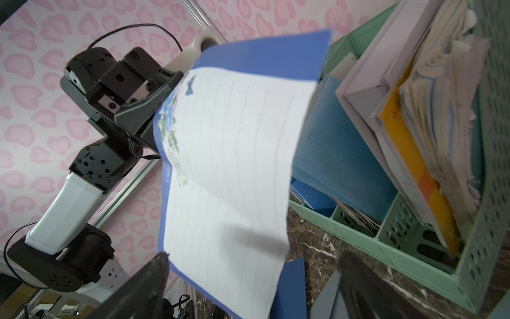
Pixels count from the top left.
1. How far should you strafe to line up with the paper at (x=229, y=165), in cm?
1 centimeter to the left
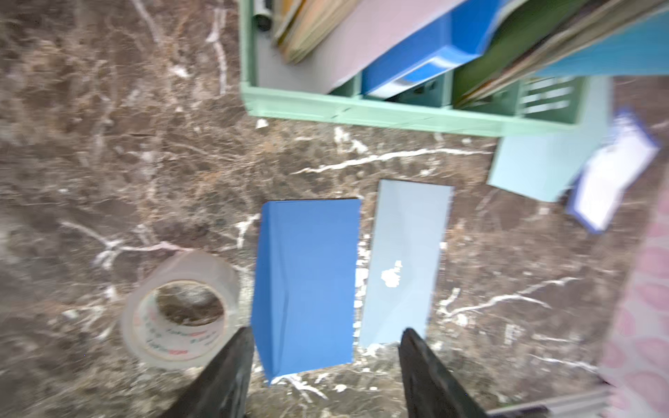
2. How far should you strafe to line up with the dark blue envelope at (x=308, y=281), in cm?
2 centimeters to the left
